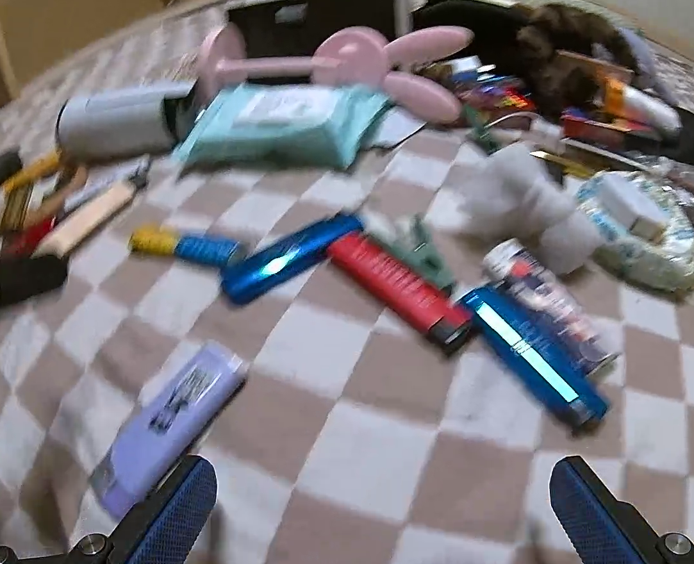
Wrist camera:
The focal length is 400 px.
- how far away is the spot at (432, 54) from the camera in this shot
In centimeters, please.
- Approximately 27.3 centimeters
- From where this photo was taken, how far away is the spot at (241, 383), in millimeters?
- Approximately 153 millimeters
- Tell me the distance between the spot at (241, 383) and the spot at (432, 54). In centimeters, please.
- Approximately 27.4 centimeters
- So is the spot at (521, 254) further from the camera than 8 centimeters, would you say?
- Yes
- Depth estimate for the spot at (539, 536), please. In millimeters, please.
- Approximately 103 millimeters
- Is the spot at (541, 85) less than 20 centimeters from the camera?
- No
